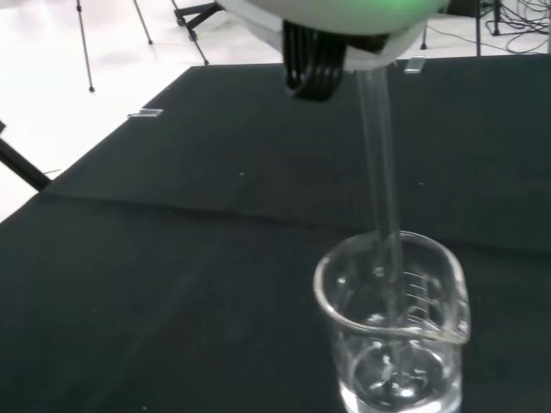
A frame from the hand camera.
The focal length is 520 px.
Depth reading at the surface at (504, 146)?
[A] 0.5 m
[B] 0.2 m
[A]

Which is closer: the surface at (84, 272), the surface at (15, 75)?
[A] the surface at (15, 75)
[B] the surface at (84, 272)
[B]

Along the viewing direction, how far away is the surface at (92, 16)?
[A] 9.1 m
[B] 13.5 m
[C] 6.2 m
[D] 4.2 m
[D]

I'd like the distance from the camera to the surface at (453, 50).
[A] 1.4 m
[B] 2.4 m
[B]

